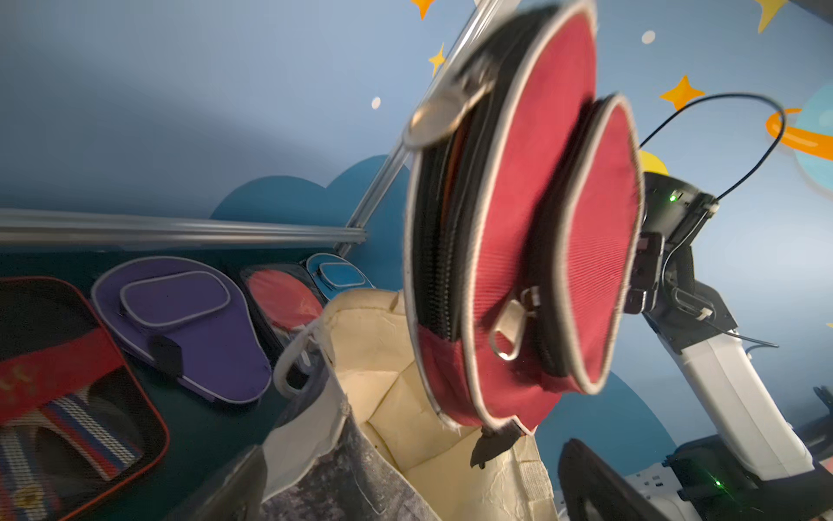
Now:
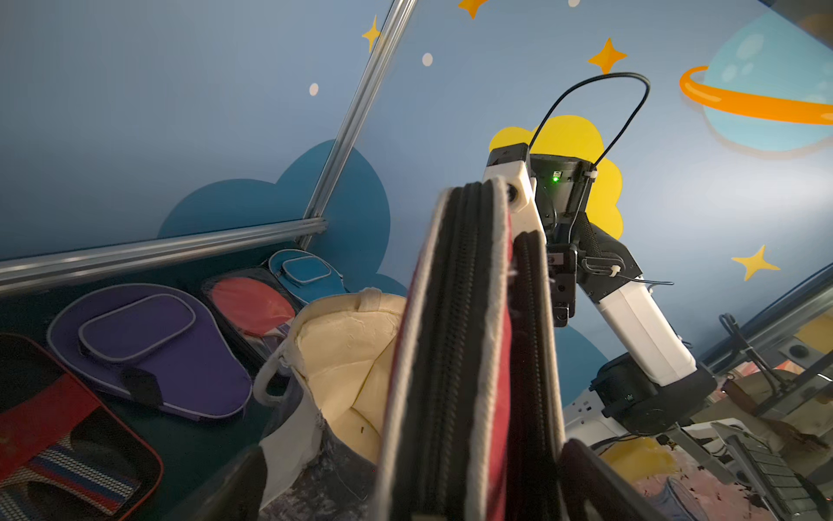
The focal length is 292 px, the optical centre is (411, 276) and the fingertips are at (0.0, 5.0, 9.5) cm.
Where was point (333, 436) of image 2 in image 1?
[356, 428]
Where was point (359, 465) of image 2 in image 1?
[380, 469]
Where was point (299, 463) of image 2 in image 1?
[312, 456]
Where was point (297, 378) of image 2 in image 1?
[325, 361]
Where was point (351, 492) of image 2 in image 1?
[367, 502]
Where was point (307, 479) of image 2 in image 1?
[317, 479]
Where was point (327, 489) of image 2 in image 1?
[338, 494]
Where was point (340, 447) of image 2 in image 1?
[363, 442]
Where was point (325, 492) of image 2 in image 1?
[334, 498]
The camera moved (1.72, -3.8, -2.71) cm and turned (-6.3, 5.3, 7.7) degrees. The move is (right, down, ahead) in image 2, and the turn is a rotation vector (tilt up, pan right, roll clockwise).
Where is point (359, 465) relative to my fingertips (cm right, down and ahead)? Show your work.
In image 1: (380, 469)
Lens distortion: small, but non-square pixels can throw off triangulation
Depth: about 22.2 cm
Right of the camera: about -4.0 cm
Down from the camera: about 13.4 cm
Offset = (right, down, depth) - fingertips = (-4.0, 13.4, 22.2) - (0.0, 5.0, 9.5) = (-4.0, 8.4, 12.7) cm
Would closing now pinch that exact spot? no
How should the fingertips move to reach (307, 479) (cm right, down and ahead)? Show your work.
In image 1: (317, 479)
Lens distortion: small, but non-square pixels can throw off triangulation
Depth: about 25.0 cm
Right of the camera: about -8.9 cm
Down from the camera: about 16.3 cm
Offset = (right, down, depth) - fingertips = (-8.9, 16.3, 25.0) - (0.0, 5.0, 9.5) = (-8.9, 11.3, 15.5) cm
Would closing now pinch that exact spot? no
